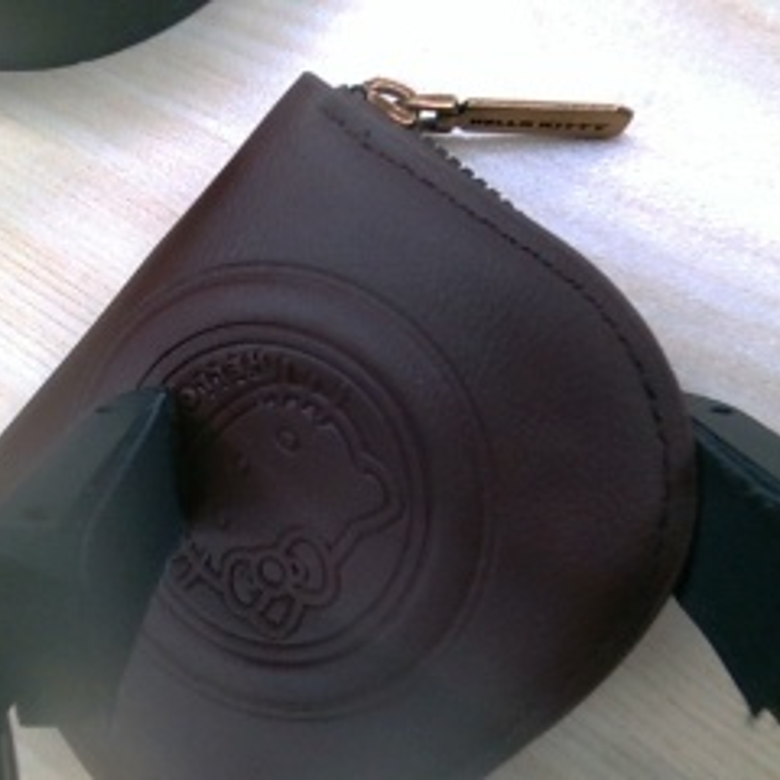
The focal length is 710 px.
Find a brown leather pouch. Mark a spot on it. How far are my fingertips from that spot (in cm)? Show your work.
Where the fingertips would meet: pixel (396, 430), depth ≈ 11.2 cm
Brown leather pouch: pixel (440, 479), depth ≈ 9.3 cm
Forward = object depth - fingertip depth = 9.3 - 11.2 = -1.9 cm
Right of the fingertips ≈ 0.4 cm
Down from the fingertips ≈ 0.5 cm
Total distance = sqrt(forward^2 + right^2 + down^2) = sqrt((-1.9)^2 + 0.4^2 + 0.5^2) = 2.0 cm
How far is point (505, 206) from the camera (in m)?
0.09
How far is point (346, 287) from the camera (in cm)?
9.4
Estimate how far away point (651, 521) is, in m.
0.09
